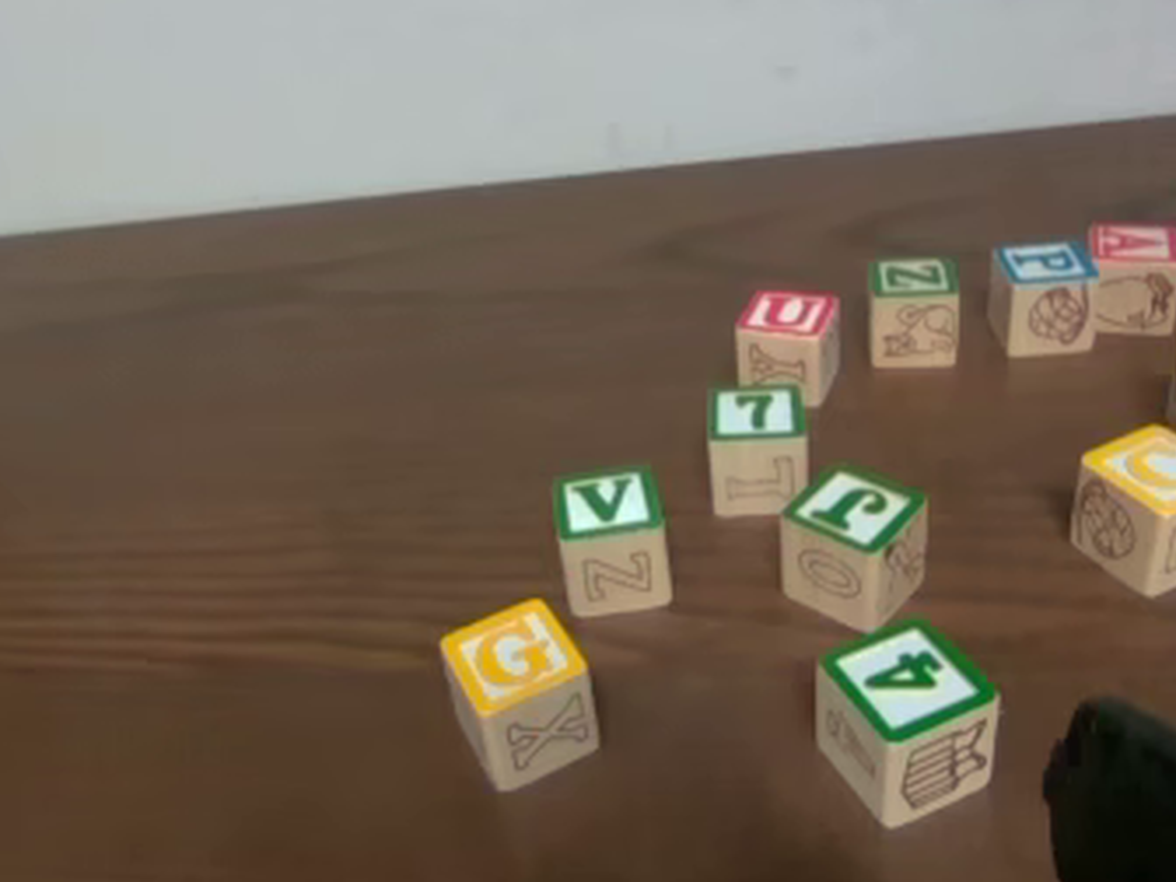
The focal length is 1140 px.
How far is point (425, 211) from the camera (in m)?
0.615
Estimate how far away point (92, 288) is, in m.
0.602
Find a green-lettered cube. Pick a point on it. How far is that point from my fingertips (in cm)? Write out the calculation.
Where the fingertips would meet: pixel (479, 764), depth ≈ 9.5 cm
Green-lettered cube: pixel (908, 694), depth ≈ 25.9 cm
Ahead = object depth − fingertip depth = 25.9 − 9.5 = 16.4 cm
Right of the fingertips ≈ 9.6 cm
Down from the fingertips ≈ 4.2 cm
Distance = √(ahead² + right² + down²) = √(16.4² + 9.6² + 4.2²) = 19.5 cm
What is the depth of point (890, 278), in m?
0.415
